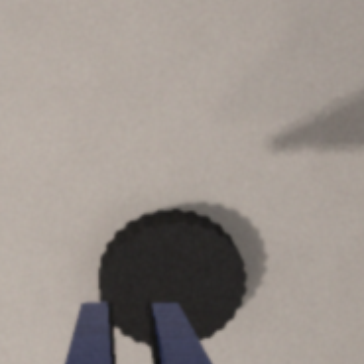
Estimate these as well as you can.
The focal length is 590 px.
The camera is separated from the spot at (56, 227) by 22.9 centimetres.
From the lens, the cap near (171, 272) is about 23.0 centimetres away.
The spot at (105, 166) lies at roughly 22.3 centimetres from the camera.
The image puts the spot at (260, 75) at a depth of 22.0 centimetres.
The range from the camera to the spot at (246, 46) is 21.6 centimetres.
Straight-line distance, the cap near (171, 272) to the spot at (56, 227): 4.9 centimetres.
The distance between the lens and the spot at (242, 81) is 22.0 centimetres.
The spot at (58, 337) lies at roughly 24.8 centimetres from the camera.
